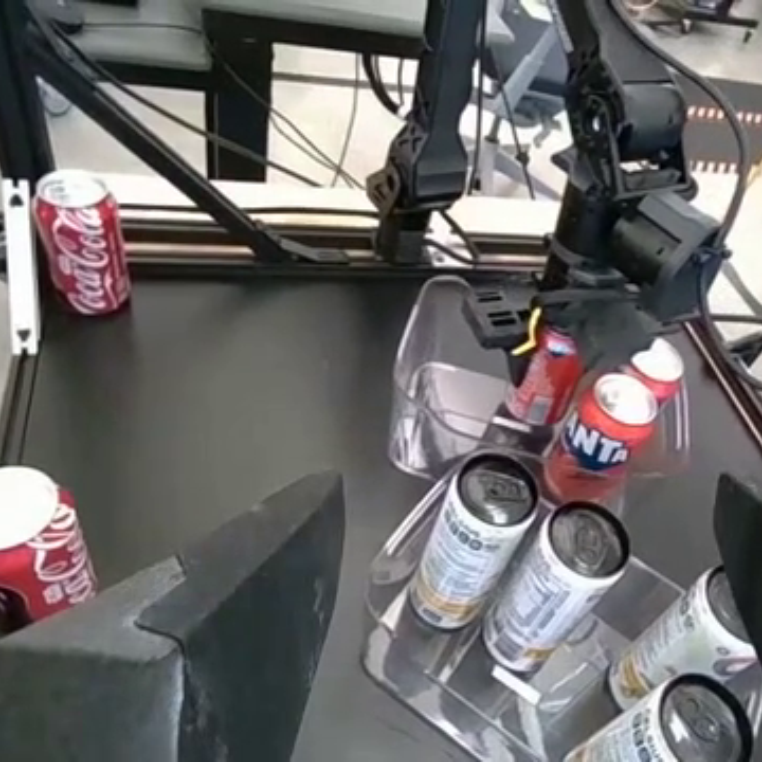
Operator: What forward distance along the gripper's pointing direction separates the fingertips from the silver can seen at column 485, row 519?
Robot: around 26.9 cm
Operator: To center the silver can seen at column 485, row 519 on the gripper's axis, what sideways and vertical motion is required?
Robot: 0.2 cm right, then 17.0 cm down
